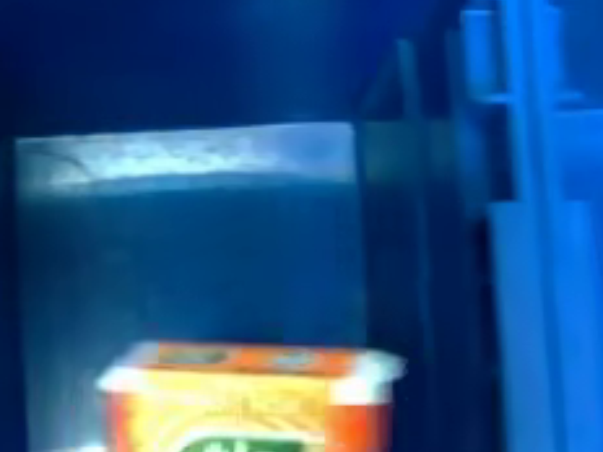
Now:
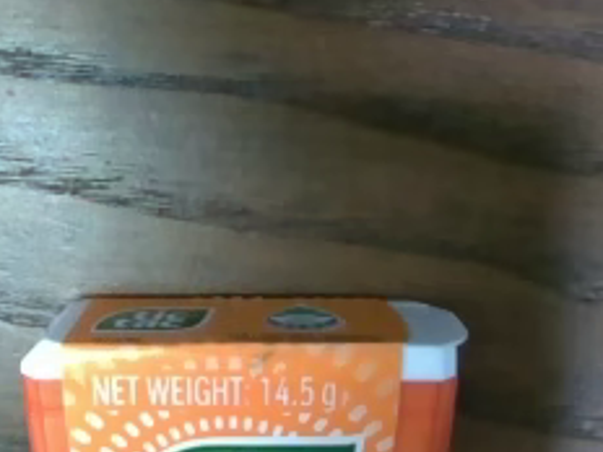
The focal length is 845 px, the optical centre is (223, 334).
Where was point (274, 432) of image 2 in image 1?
moved
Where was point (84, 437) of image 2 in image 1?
moved
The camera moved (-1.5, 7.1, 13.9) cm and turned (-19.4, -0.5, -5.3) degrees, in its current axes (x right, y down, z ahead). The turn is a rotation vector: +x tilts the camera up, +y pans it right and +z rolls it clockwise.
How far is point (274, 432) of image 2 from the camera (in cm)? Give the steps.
Same point in image 1: it moved, so can't triangulate
Estimated depth ≈ 7.1 cm
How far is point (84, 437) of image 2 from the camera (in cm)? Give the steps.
Same point in image 1: it moved, so can't triangulate
Estimated depth ≈ 7.1 cm
